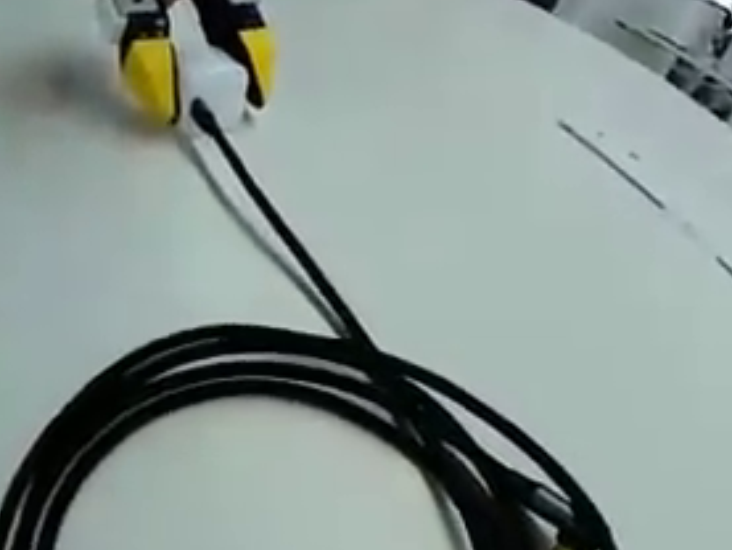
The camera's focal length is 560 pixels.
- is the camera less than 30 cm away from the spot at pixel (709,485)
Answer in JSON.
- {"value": true}
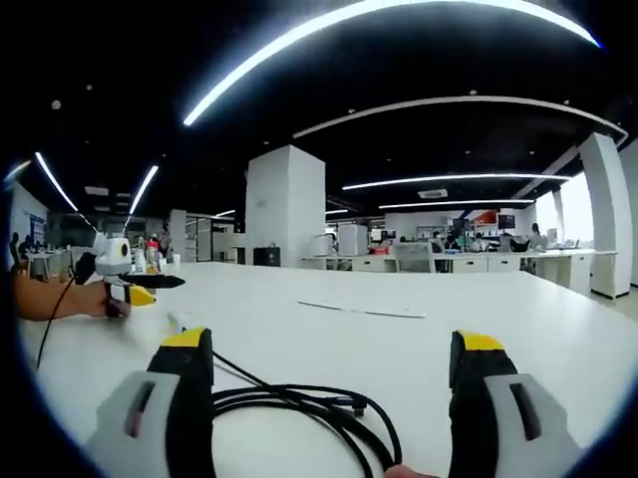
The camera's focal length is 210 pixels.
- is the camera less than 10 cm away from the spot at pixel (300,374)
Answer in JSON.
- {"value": false}
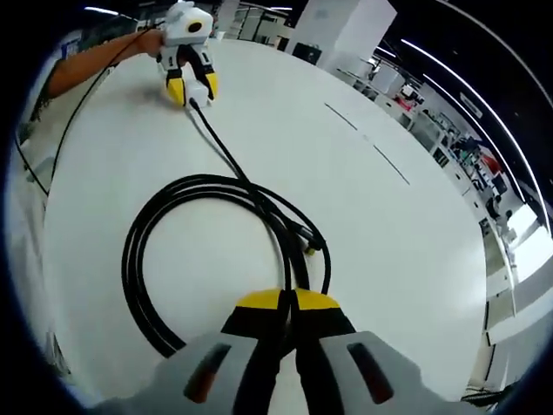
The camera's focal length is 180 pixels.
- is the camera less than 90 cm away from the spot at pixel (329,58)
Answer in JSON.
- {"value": false}
